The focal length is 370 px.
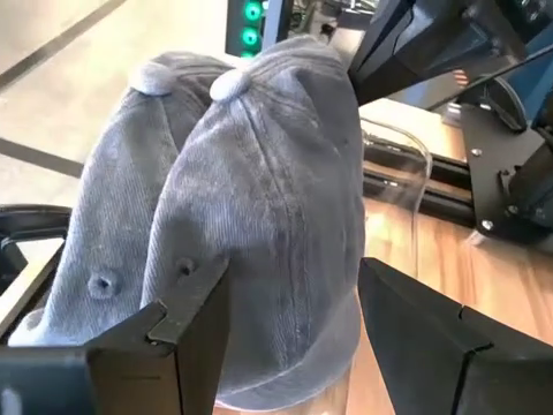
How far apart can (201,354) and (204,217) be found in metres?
0.059

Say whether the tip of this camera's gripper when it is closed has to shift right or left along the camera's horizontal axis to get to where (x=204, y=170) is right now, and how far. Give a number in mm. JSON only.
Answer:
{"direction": "left", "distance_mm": 33}

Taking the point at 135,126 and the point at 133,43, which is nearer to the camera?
the point at 135,126

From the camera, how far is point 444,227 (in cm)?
36.3

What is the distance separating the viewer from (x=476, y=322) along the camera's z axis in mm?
68

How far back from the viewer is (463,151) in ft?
1.441

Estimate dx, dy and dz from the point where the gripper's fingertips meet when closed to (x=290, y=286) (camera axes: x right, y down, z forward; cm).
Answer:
(-0.4, 0.8, 2.2)

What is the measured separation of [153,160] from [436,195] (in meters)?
0.311

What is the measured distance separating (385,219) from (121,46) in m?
2.280

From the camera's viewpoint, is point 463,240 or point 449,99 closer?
point 463,240

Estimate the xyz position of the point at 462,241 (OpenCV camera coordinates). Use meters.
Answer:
(0.177, 0.032, 0.355)

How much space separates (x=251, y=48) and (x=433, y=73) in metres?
1.765

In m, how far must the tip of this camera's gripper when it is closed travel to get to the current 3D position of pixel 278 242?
0.021

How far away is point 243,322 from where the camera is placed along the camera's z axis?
0.129m

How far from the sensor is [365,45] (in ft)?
0.589

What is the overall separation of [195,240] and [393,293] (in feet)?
0.223

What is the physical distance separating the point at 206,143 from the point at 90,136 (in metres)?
1.744

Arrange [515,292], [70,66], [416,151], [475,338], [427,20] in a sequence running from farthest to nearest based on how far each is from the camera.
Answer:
[70,66]
[416,151]
[515,292]
[427,20]
[475,338]

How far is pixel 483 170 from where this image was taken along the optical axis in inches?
15.35

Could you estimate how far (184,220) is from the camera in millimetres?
124

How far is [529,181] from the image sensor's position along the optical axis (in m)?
0.342

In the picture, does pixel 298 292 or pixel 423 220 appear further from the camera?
pixel 423 220

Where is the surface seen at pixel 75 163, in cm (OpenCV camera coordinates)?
(-83.7, -18.4, 153.2)

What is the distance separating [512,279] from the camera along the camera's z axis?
1.102ft

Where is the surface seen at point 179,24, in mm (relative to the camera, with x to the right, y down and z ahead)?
(-628, -1175, 2389)

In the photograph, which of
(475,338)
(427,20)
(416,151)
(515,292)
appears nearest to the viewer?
(475,338)

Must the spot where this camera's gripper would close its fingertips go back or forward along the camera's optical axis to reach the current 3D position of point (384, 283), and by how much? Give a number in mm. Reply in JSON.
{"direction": "back", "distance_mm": 22}
